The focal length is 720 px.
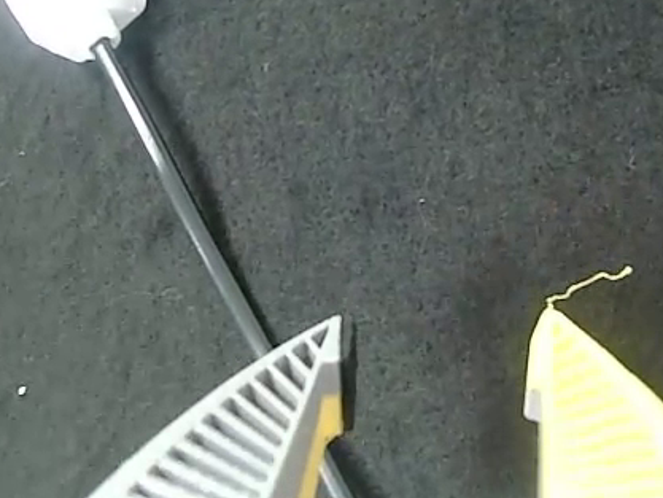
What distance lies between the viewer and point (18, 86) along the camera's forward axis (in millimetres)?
211

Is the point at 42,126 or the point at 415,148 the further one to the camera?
the point at 42,126

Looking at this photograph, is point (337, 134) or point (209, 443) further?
point (337, 134)

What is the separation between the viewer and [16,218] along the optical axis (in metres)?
0.20

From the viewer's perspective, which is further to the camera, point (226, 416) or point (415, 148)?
point (415, 148)

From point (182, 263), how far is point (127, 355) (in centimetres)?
2.6

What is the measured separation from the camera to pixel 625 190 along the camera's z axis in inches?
5.45

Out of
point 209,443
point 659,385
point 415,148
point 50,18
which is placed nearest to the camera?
point 209,443

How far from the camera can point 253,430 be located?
10.0cm

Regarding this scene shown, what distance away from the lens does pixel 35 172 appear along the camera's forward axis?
0.20 meters

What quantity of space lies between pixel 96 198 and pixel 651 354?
0.455ft

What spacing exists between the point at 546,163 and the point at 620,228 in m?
0.02

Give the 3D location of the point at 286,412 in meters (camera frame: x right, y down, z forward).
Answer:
(-0.006, 0.023, 0.103)

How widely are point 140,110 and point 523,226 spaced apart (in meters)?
0.10

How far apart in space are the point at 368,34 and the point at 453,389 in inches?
3.25

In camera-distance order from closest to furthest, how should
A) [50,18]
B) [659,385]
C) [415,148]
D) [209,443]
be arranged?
[209,443], [659,385], [415,148], [50,18]

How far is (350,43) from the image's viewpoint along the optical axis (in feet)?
0.55

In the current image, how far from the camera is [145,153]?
18.9cm

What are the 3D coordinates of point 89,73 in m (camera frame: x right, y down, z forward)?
(-0.065, -0.048, 0.200)

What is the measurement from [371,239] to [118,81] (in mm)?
77

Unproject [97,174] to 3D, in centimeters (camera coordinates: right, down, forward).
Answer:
(-6.1, -2.0, 19.4)

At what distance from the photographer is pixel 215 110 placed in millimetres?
181

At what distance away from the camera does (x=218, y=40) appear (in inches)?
7.25
